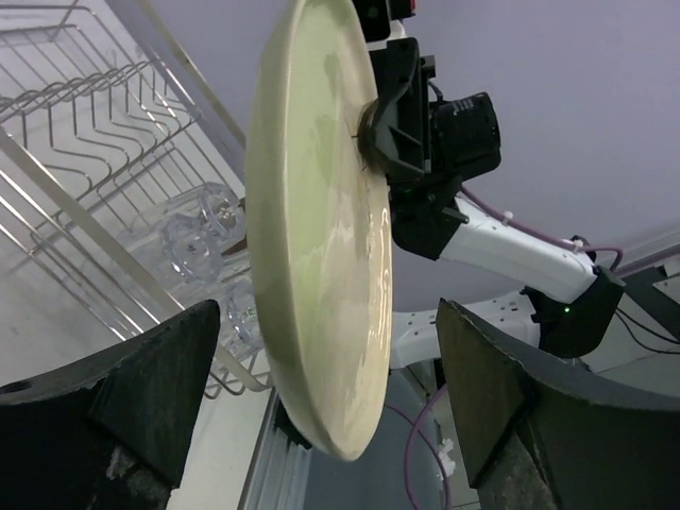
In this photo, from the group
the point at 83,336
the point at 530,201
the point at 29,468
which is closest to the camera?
the point at 29,468

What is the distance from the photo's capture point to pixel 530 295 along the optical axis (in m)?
0.527

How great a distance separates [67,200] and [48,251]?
0.121m

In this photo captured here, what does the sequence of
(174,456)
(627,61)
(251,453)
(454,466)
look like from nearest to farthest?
1. (174,456)
2. (251,453)
3. (627,61)
4. (454,466)

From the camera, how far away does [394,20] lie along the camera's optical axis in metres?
0.321

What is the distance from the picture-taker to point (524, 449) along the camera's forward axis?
0.088 meters

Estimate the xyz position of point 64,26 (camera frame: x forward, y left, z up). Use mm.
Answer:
(496, 342, 281)

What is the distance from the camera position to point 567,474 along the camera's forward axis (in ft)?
0.238

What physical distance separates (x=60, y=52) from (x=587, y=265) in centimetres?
65.0

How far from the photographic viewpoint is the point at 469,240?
16.71 inches

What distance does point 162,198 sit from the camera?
52.3cm

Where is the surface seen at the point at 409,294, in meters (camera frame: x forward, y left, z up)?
(0.887, -0.134, -0.078)

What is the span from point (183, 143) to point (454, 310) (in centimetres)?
58.9

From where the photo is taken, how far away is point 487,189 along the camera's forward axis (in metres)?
0.738

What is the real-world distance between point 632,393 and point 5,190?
0.449 m

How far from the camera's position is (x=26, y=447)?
0.062m

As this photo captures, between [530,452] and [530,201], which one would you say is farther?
[530,201]

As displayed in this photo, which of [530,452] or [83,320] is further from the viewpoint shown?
[83,320]

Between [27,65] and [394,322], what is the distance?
0.508 m

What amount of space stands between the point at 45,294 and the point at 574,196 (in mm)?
779

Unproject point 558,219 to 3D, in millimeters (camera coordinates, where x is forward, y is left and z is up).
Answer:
(758, -390, 72)

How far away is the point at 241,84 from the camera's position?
0.692 m

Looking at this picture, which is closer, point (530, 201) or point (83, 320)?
point (83, 320)
